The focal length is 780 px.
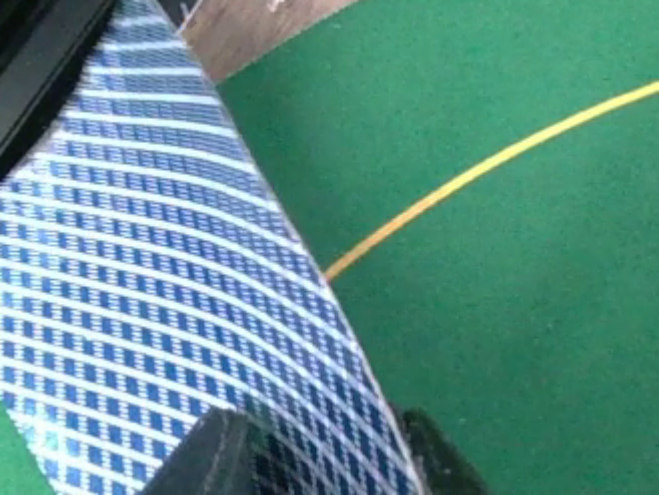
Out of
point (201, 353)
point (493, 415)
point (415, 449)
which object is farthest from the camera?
point (493, 415)

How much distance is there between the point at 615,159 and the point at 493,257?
0.029 metres

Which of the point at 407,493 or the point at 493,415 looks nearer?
the point at 407,493

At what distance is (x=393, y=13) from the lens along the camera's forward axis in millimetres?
136

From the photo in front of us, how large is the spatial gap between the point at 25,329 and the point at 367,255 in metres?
0.055

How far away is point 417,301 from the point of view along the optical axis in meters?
0.131

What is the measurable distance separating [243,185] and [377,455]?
4.4cm

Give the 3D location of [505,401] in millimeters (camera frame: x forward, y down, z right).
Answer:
(131, 25, 29)

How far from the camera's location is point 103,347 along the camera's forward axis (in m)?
0.114

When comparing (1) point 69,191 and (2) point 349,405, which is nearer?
(2) point 349,405

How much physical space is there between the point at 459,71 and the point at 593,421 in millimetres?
63

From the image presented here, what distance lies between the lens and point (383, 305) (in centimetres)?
13.1

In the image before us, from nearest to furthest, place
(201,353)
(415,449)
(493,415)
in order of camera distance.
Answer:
1. (415,449)
2. (201,353)
3. (493,415)

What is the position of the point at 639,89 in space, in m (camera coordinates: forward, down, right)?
(0.139, -0.028, 0.055)

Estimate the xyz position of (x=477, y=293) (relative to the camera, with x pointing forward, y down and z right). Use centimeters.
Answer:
(13.3, 0.7, 2.5)

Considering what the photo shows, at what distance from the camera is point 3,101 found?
0.436ft

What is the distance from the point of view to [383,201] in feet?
0.434

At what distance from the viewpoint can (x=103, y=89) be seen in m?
0.121

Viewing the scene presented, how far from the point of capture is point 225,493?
0.079 metres

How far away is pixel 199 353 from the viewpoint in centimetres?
11.1

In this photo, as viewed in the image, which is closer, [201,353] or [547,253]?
[201,353]

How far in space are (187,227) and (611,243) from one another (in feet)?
0.238
